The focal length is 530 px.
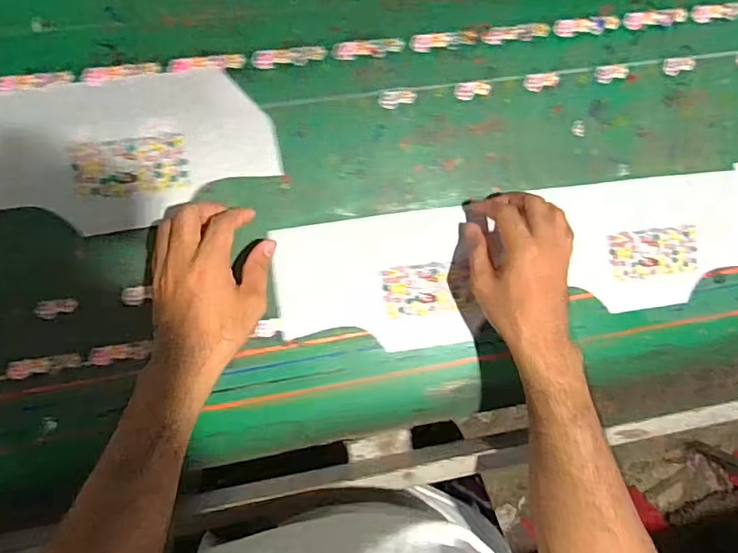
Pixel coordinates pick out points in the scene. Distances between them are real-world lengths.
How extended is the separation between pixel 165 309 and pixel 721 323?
1.900 ft

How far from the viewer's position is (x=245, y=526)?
48.8 centimetres

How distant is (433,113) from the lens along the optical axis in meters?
0.524

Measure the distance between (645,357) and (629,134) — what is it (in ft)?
0.783

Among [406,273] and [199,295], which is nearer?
[199,295]

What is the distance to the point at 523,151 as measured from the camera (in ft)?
1.750

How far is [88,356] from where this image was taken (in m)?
0.497

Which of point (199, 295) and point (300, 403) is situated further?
point (300, 403)

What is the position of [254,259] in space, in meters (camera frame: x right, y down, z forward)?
(-0.101, -0.015, 0.469)

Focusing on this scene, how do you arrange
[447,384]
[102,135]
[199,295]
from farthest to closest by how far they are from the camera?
1. [447,384]
2. [102,135]
3. [199,295]

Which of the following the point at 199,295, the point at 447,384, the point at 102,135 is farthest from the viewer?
the point at 447,384

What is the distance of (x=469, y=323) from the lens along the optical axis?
533 mm

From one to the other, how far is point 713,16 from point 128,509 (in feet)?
2.359

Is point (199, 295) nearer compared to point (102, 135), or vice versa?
point (199, 295)

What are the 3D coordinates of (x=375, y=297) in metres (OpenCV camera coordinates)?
(0.007, 0.021, 0.523)

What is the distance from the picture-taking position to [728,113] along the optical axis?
564 millimetres

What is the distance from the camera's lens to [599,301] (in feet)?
1.824

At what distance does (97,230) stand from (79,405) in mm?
165

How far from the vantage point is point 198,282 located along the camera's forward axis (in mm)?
415

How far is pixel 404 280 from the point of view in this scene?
527mm

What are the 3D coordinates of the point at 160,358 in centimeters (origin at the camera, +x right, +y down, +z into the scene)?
(-16.2, 6.4, 41.1)

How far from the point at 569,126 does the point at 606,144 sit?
0.043 metres

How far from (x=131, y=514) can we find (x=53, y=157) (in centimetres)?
31.8
